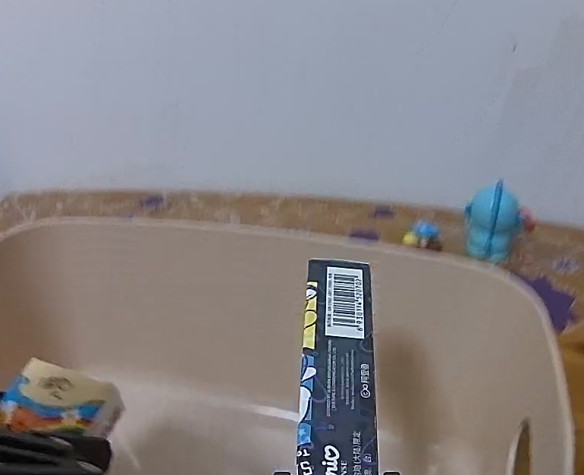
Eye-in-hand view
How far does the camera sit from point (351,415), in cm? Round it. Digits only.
14
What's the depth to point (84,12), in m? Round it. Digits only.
0.55
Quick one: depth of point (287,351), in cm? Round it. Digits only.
30
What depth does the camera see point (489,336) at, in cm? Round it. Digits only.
25
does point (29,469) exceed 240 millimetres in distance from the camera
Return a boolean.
False
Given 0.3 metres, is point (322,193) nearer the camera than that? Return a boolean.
False
